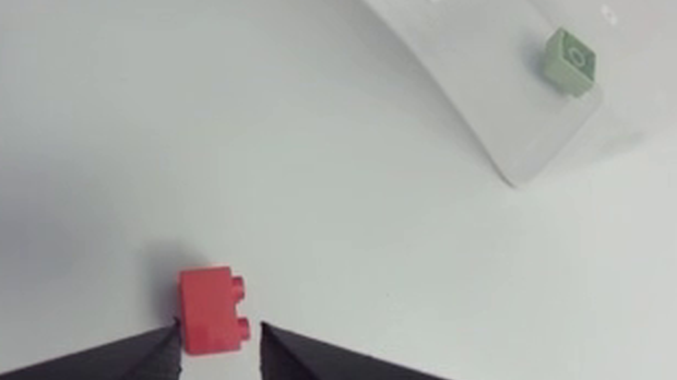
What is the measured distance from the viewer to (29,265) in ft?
0.60

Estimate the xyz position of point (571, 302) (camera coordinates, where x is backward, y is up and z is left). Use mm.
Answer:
(-259, -61, -136)

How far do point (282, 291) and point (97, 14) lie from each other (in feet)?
0.56

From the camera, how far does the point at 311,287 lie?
217 millimetres

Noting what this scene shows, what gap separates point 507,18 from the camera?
0.31m

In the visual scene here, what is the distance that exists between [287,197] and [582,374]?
0.641 feet

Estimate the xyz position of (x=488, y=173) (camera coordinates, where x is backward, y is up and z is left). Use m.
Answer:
(-0.266, 0.009, -0.083)

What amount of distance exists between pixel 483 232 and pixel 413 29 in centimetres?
12.3

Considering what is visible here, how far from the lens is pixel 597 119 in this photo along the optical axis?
0.31m

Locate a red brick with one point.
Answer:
[215, 306]

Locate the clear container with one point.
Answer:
(488, 46)

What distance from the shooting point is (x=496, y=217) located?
0.26 meters

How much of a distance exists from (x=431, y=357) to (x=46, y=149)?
0.20 metres

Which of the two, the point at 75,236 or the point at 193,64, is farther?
the point at 193,64

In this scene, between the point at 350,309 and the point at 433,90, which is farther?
the point at 433,90

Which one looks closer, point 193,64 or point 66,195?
point 66,195

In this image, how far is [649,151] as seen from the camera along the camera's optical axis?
324 mm

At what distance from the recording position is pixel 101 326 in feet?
0.60

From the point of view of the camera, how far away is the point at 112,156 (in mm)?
208
